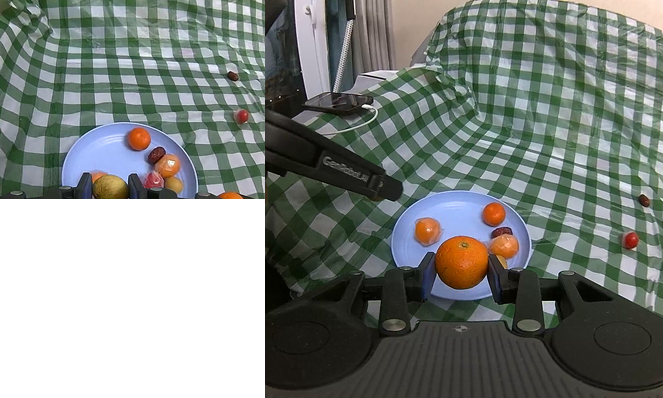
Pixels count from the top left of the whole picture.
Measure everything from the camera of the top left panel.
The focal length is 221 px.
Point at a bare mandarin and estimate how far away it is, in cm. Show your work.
Position in the image: (139, 138)
Edge pixels: (127, 139), (150, 139)
Apparent size = 150 - 127 = 23 px
Real size ≈ 3.8 cm
Depth = focal length * real size / apparent size = 221 * 3.8 / 23 = 36.5 cm
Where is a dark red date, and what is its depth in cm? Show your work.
Position in the image: (156, 155)
Edge pixels: (147, 162), (163, 147)
Apparent size = sqrt((163 - 147)^2 + (162 - 147)^2) = 22 px
Real size ≈ 3.4 cm
Depth = focal length * real size / apparent size = 221 * 3.4 / 22 = 34.2 cm
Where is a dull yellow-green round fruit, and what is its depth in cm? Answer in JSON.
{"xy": [110, 192], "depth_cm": 12.6}
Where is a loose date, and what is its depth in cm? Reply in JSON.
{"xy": [232, 75], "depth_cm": 51.4}
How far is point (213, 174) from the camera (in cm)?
33.8
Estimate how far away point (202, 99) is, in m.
0.464
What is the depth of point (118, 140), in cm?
36.5
